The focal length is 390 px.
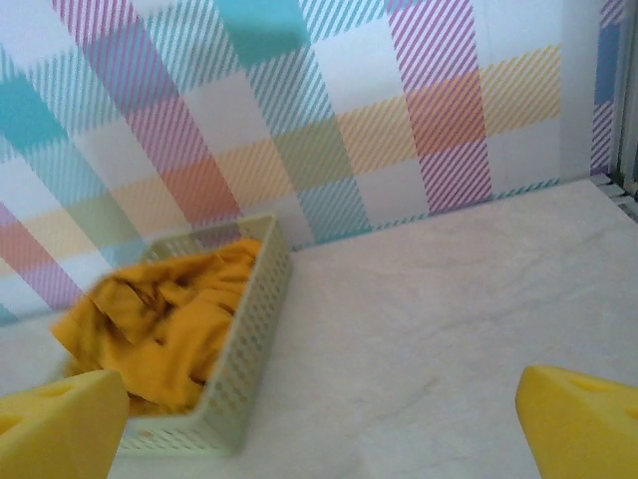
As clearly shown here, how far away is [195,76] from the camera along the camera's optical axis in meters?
0.472

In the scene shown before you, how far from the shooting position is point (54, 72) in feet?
1.566

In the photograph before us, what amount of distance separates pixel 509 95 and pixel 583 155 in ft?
0.452

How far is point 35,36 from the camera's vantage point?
45.4 centimetres

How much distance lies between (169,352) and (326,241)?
0.297m

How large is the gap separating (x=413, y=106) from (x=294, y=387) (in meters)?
0.355

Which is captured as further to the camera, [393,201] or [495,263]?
[393,201]

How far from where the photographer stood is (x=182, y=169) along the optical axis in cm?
54.6

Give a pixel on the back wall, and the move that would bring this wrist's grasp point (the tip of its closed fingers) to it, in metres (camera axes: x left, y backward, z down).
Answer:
(399, 120), offset (-0.105, -0.399, -0.187)

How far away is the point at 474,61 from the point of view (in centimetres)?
44.8

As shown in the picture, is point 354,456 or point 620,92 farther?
point 620,92

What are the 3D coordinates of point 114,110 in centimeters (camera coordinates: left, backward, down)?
(25.8, -50.2, -16.8)

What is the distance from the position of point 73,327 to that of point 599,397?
43.7 centimetres

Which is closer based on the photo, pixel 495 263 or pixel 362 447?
pixel 362 447

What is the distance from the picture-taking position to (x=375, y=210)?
567mm

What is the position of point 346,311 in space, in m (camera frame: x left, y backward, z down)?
(-0.037, -0.450, 0.081)

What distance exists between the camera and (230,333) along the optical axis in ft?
1.192

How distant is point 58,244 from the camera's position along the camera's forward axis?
0.637 m
